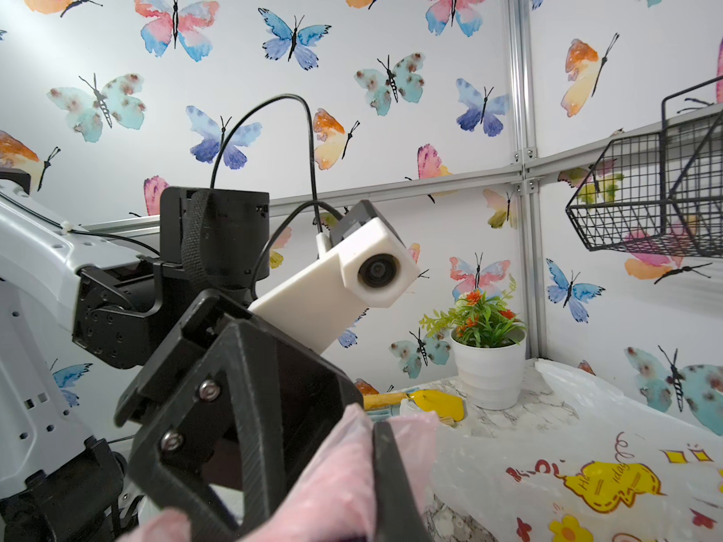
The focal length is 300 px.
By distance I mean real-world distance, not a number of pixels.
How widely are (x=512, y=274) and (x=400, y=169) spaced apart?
1.130ft

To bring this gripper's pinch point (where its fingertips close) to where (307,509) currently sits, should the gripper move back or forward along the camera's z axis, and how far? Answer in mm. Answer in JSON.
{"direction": "back", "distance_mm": 32}

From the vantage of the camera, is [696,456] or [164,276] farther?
[696,456]

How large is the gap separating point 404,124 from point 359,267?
1.971 feet

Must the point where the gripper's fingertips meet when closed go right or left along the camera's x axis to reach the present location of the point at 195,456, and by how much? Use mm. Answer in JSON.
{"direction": "left", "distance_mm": 56}

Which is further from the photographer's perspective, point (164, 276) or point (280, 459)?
point (164, 276)

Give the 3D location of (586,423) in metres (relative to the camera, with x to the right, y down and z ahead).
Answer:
(0.304, 0.193, 0.410)

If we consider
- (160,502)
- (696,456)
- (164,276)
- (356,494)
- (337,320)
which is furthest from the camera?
(696,456)

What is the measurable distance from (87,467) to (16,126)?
56.9cm

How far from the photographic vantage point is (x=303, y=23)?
60.3 cm

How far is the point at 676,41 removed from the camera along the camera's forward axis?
384 millimetres

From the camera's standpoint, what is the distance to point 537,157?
638mm

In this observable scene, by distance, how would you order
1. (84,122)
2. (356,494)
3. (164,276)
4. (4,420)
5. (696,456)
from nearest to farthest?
1. (356,494)
2. (164,276)
3. (4,420)
4. (696,456)
5. (84,122)

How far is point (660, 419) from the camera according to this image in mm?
378

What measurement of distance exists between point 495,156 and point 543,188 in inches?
4.67

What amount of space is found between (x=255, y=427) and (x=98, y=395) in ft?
2.412

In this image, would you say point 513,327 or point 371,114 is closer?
point 513,327

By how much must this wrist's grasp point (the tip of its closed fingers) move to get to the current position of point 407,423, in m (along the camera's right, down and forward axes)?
(0.015, -0.004, 0.004)

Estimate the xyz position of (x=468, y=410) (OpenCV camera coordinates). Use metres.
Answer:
(0.189, 0.231, 0.538)

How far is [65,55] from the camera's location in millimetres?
536

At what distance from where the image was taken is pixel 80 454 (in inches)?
12.87

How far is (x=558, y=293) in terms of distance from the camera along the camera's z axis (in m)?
0.644

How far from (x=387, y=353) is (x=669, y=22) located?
2.159ft

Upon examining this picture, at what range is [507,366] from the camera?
50.3 cm

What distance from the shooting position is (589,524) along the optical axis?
0.888 ft

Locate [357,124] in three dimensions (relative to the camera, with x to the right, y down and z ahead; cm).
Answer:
(-0.9, -28.6, 63.6)

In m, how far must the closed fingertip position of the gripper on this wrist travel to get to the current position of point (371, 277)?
0.059
